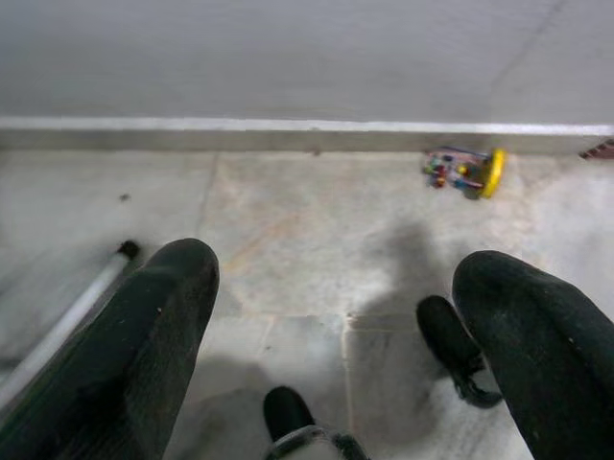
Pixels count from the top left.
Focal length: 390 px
Operator: distance camera the surface at (315, 158)
Robot: 70.3 centimetres
Operator: What distance separates the surface at (463, 298) from the surface at (253, 146)?
Robot: 62.0 centimetres
Operator: Along the viewing direction, how far away is the surface at (253, 146)?
Robot: 68.0 centimetres
Operator: Measure the straight-line distance from the surface at (315, 158) to the surface at (488, 187).
Robot: 29.7 centimetres
